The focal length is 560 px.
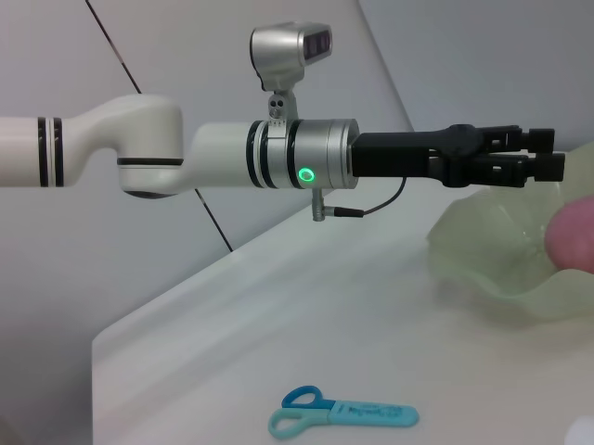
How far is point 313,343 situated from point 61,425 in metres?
0.51

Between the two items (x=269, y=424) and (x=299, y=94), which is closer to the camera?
(x=269, y=424)

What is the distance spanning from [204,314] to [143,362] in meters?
0.09

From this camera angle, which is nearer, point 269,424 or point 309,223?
point 269,424

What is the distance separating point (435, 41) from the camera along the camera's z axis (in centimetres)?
75.9

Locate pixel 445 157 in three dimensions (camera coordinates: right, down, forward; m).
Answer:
(0.100, -0.047, 0.397)

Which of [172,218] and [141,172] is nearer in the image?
[141,172]

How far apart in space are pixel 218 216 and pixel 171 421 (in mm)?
404

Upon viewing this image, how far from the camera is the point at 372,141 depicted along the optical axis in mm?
420

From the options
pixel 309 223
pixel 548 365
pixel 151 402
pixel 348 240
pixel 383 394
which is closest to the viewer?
pixel 548 365

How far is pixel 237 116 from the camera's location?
2.797 ft

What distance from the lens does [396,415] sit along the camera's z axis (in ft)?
1.26

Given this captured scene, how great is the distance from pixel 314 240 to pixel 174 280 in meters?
0.24

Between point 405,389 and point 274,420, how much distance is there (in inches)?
4.24

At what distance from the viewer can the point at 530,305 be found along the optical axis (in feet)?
1.26

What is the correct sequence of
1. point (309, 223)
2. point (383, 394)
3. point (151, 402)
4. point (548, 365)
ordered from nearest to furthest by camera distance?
1. point (548, 365)
2. point (383, 394)
3. point (151, 402)
4. point (309, 223)

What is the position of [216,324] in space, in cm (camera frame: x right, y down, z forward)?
(-10.2, 11.7, 65.9)

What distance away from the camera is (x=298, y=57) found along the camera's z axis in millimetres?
394

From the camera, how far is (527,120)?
695mm

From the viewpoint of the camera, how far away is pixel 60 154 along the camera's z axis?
0.44m

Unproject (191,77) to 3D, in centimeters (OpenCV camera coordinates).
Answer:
(-16.2, -21.3, 82.0)

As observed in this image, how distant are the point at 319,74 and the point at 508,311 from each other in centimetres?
54.9

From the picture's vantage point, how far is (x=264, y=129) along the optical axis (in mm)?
432
